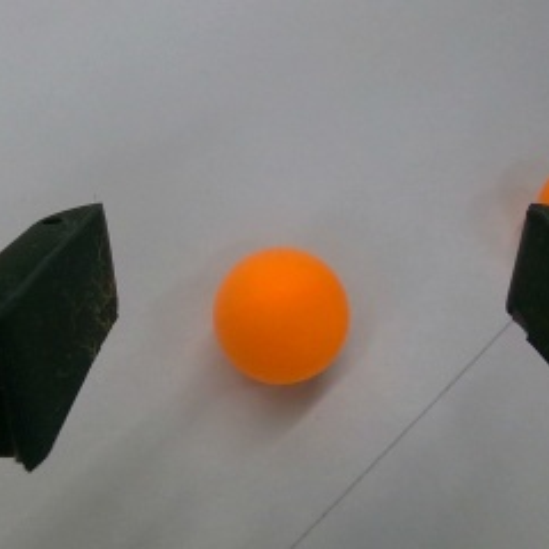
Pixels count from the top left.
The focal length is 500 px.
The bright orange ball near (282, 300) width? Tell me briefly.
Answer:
The physical width of the bright orange ball near (282, 300) comes out to 3.7 cm.
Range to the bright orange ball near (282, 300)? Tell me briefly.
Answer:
The bright orange ball near (282, 300) lies at roughly 13.1 cm from the camera.
